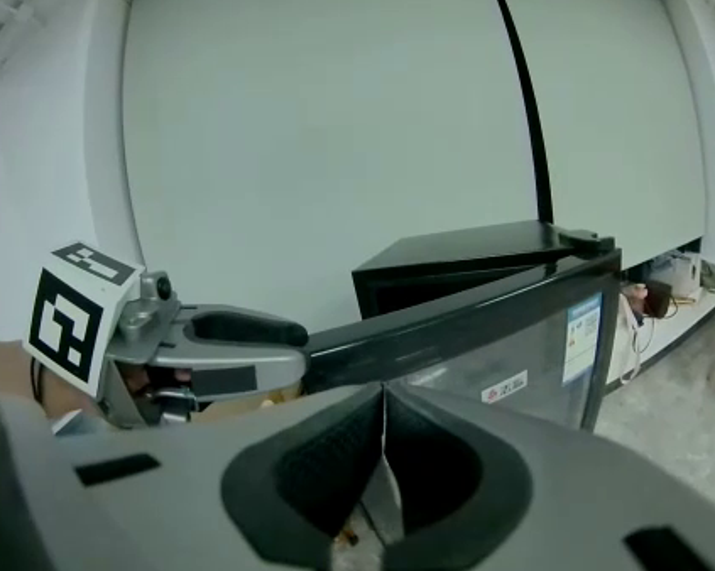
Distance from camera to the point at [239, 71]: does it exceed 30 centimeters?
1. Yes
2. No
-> 1. Yes
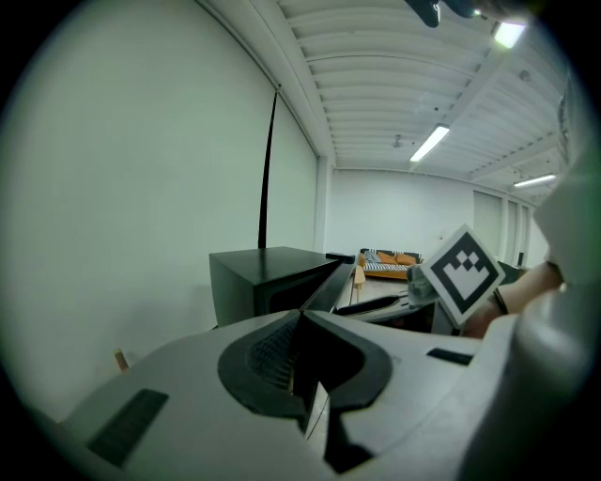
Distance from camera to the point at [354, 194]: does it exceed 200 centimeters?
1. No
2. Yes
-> 2. Yes
